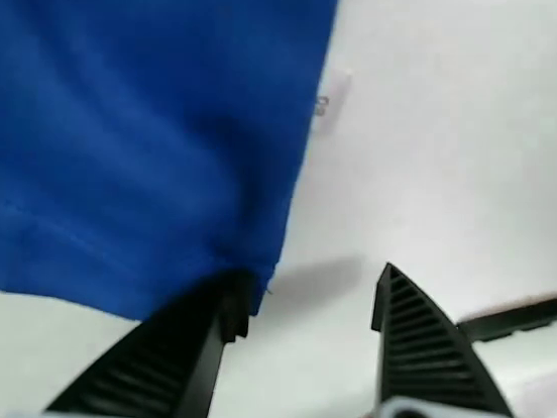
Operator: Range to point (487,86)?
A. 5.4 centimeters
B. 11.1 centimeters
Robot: B.
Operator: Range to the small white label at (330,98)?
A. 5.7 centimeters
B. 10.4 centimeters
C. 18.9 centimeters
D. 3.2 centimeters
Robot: B.
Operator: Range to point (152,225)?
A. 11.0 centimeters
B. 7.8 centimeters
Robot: A.
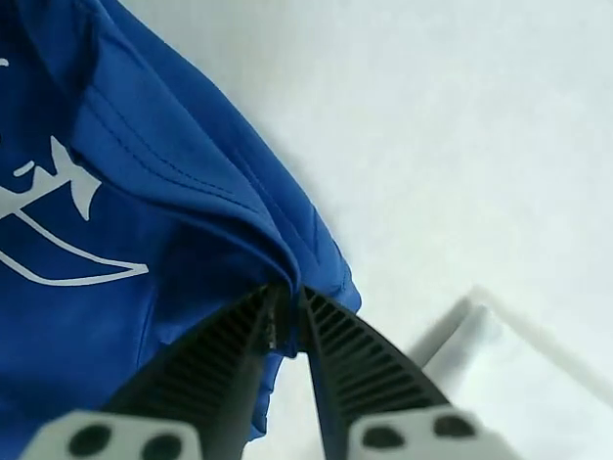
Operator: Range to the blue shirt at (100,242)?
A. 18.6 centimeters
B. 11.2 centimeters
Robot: A.
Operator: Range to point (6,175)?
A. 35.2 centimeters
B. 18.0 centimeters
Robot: B.
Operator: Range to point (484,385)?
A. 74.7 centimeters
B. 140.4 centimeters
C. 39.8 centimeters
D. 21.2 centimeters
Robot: D.
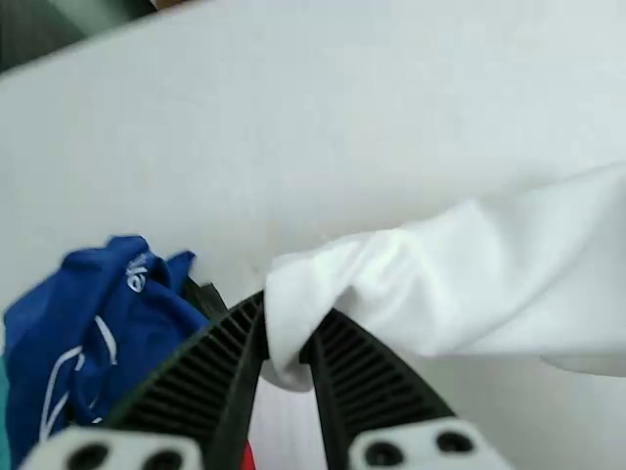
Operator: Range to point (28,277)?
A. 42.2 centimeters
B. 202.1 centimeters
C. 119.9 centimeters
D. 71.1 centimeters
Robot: A.
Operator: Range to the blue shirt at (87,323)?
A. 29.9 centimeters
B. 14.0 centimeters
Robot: A.
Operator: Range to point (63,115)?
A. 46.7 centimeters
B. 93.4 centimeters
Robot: A.
